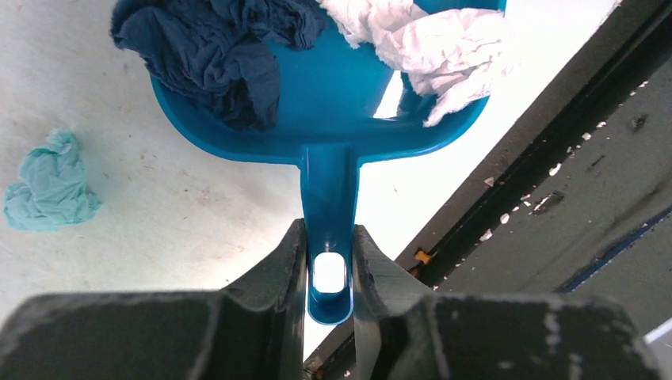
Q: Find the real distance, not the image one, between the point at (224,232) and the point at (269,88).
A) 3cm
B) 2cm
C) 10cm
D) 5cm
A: C
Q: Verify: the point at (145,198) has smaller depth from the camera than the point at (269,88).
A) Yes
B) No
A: B
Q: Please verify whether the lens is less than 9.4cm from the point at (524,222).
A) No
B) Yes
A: A
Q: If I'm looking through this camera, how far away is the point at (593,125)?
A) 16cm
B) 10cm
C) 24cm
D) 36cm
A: A
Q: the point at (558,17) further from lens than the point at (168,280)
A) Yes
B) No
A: B
